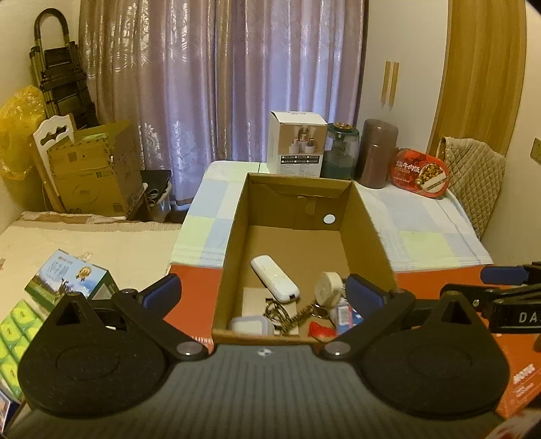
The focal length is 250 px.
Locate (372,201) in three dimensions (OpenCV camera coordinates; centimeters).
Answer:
(29.9, -3.7, 65.2)

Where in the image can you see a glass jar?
[340,152]

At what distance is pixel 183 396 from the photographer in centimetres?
4.2

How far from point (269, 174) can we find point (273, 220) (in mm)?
106

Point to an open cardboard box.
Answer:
[233,236]

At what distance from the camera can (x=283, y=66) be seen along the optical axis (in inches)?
50.67

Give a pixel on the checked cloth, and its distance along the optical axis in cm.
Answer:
(423,233), 54.4 cm

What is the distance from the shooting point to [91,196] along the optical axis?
0.96 meters

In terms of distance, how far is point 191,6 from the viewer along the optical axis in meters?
1.05

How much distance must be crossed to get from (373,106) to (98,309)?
141.9 centimetres

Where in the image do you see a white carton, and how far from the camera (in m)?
[298,149], 0.636 m

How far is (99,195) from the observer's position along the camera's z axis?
0.97m

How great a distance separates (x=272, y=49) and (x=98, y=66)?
1.17 meters

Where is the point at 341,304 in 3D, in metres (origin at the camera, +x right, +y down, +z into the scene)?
(0.104, 0.122, 0.317)

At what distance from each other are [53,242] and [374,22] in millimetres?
1935

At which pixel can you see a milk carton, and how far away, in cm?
(71,280), 54.0 cm

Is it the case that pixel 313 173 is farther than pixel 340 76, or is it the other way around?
pixel 340 76

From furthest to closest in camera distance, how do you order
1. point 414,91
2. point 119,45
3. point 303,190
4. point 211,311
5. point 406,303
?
1. point 119,45
2. point 414,91
3. point 303,190
4. point 211,311
5. point 406,303

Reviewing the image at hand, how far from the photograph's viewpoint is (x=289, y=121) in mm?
597

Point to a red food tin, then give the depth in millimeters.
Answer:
(419,172), 673 millimeters

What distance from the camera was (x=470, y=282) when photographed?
16.01 inches

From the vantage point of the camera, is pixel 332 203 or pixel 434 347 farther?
pixel 332 203

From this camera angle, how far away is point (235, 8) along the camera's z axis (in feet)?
3.46
